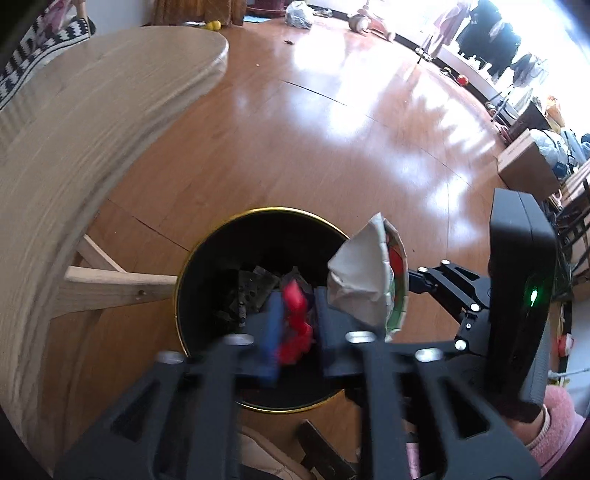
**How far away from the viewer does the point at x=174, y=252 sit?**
46.9 centimeters.

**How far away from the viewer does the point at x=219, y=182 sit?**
56.6 centimeters.

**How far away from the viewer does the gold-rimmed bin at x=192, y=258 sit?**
23.7 centimeters.

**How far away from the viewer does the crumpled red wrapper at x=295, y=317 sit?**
11.1 centimeters.

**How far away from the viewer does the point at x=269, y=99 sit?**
74.8 centimeters.

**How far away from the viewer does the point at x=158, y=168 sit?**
54.1 centimeters.

